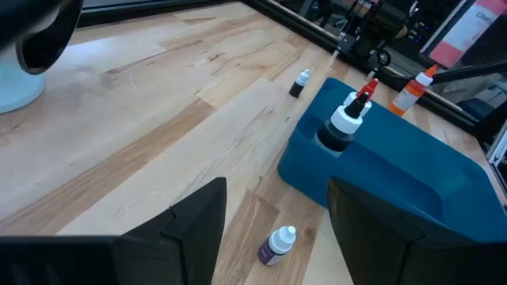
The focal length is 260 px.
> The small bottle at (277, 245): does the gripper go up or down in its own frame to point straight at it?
down
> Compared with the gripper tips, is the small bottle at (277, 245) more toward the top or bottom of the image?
bottom
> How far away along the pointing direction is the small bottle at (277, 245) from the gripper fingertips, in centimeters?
6.4 centimeters
